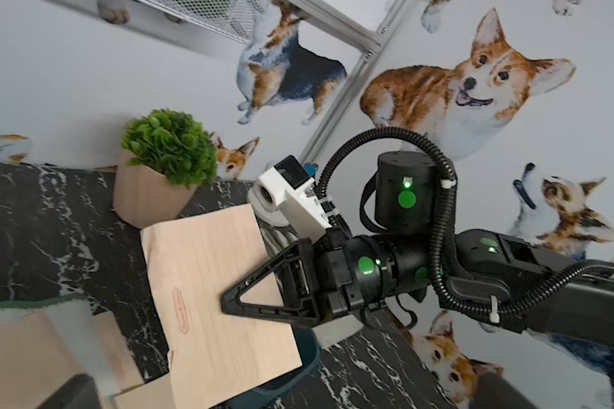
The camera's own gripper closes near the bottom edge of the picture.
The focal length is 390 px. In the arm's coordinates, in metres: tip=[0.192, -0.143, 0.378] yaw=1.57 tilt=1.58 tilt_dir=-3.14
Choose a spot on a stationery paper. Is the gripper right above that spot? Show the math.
Stationery paper: pixel (227, 352)
Going straight down, the gripper lands: below the picture
Error right in the picture ≈ 0.044 m
Error up in the picture ≈ 0.157 m
Picture right, in the arm's axes = (cos(yaw), sin(yaw)) = (cos(1.57), sin(1.57)) = (0.001, 1.000)
Picture up, in the arm's axes = (-sin(yaw), cos(yaw)) = (-1.000, 0.001)
Move = error right × picture right + error up × picture up = 0.044 × (0.001, 1.000) + 0.157 × (-1.000, 0.001) = (-0.157, 0.044) m
Target = tip + move = (0.192, -0.143) + (-0.157, 0.044) = (0.035, -0.099) m
Length of the move = √((-0.157)² + 0.044²) = 0.163 m
Lined up (within 0.02 m)? 0.163 ≥ 0.02, so no
